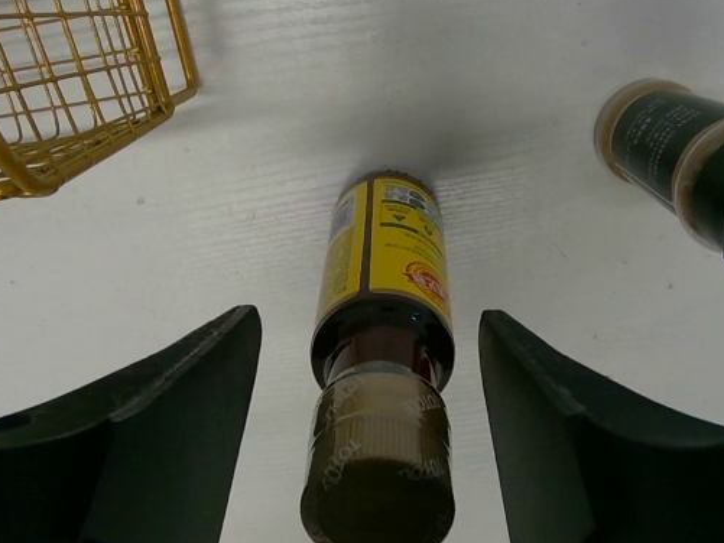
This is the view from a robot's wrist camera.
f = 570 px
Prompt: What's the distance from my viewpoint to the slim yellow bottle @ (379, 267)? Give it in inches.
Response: ~5.9 inches

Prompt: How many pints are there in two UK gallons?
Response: 16 pints

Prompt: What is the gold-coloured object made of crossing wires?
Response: A wire basket

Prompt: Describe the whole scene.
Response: A dark bottle with a yellow label lies between two black gripper fingers on a pale surface. Part of a gold wire basket shows at the top left, and a dark green container with tan rims is partly in view on the right.

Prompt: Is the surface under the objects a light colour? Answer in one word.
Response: Yes

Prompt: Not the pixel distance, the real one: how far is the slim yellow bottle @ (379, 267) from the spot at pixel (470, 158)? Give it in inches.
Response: ~3.7 inches

